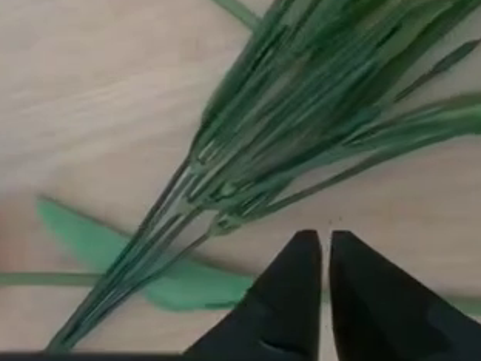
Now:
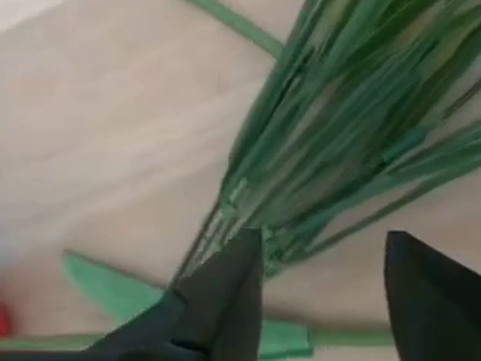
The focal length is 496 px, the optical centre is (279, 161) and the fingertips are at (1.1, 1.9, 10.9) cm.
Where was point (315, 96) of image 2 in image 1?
[284, 69]
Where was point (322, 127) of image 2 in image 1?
[288, 98]
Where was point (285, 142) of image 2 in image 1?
[253, 109]
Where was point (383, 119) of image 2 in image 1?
[342, 96]
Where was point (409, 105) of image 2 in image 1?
[366, 85]
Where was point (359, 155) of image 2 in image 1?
[319, 125]
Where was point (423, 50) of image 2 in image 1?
[381, 36]
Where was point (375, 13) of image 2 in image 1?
out of view
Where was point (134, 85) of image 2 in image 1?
[117, 44]
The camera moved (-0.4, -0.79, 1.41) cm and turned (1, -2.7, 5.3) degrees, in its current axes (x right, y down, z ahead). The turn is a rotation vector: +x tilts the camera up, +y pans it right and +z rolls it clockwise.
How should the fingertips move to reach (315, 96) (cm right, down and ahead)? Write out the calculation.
Match in image 1: (284, 69)
Lens distortion: small
With the camera's turn undone = (284, 69) rotated by (-1, 2.7, -5.3) degrees = (299, 77)
Parallax in y = 77 - 96 = -19 px
Pixels from centre = 77 - 161 = -84 px
Depth = (focal length * move down - pixels from centre * move ahead) / parallax = (496 * (-0.79) - (-84) * 1.41) / (-19) = (-391.84 - (-118.44)) / (-19) = -273.4 / (-19) = 14.4 cm
Right of the camera = (x - centre x) * depth / focal length = (315 - 279) * 14.4 / 496 = 1.0 cm
Down from the camera = (y - centre y) * depth / focal length = (96 - 161) * 14.4 / 496 = -1.9 cm
From the fingertips = (right, down, depth) - fingertips = (1.0, -1.9, 14.4) - (1.1, 1.9, 10.9) = (-0.1, -3.8, 3.5) cm
Is that point where the fingertips would close? no
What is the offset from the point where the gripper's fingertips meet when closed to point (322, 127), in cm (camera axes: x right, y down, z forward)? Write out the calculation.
Match in image 1: (288, 98)
Lens distortion: small
With the camera's turn undone = (288, 98) rotated by (-1, 2.7, -5.3) degrees = (306, 105)
Parallax in y = 105 - 127 = -22 px
Pixels from centre = 105 - 161 = -56 px
Depth = (focal length * move down - pixels from centre * move ahead) / parallax = (496 * (-0.79) - (-56) * 1.41) / (-22) = (-391.84 - (-78.96)) / (-22) = -312.88 / (-22) = 14.2 cm
Right of the camera = (x - centre x) * depth / focal length = (322 - 279) * 14.2 / 496 = 1.2 cm
Down from the camera = (y - centre y) * depth / focal length = (127 - 161) * 14.2 / 496 = -1.0 cm
From the fingertips = (right, down, depth) - fingertips = (1.2, -1.0, 14.2) - (1.1, 1.9, 10.9) = (0.1, -2.9, 3.3) cm
Is that point where the fingertips would close? no
